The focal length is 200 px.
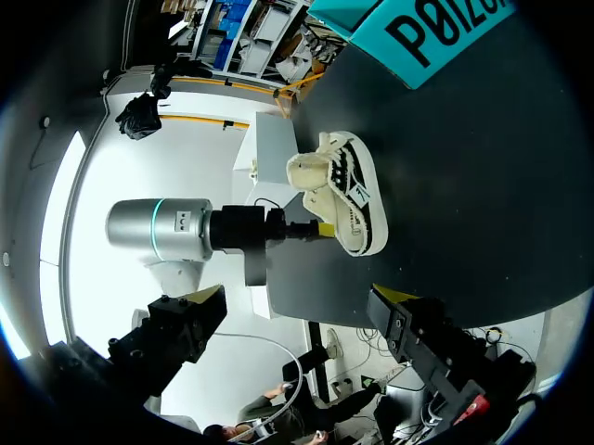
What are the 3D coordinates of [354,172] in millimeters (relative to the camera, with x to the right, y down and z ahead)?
(95, -82, 319)

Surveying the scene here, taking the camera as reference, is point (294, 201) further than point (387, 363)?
No

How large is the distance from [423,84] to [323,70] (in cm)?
199.0

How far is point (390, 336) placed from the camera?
7.0 cm

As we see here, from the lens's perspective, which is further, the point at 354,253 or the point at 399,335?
the point at 354,253

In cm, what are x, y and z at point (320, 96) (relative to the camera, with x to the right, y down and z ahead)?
(6.5, -36.3, 48.8)

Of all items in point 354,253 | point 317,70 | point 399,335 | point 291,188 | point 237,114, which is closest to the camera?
point 399,335

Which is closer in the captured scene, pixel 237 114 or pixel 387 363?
pixel 387 363

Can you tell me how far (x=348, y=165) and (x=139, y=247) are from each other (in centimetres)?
36.5

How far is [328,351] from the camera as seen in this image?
1427 millimetres

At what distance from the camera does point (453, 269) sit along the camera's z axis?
0.649 ft

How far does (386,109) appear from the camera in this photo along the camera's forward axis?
11.68 inches

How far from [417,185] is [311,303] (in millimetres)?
407

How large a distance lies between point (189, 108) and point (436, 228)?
250.6 cm

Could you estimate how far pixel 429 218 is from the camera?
23.9 cm

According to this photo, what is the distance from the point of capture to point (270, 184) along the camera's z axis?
1.690 ft

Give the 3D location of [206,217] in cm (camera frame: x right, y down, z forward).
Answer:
(-12.7, -0.4, 24.9)

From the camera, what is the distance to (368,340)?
3.903 ft

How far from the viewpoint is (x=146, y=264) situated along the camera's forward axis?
0.24m

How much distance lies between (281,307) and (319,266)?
0.32 m

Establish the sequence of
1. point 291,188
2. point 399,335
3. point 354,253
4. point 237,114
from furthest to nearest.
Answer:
point 237,114, point 291,188, point 354,253, point 399,335

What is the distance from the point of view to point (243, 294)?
1564 millimetres

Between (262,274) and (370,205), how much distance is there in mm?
201
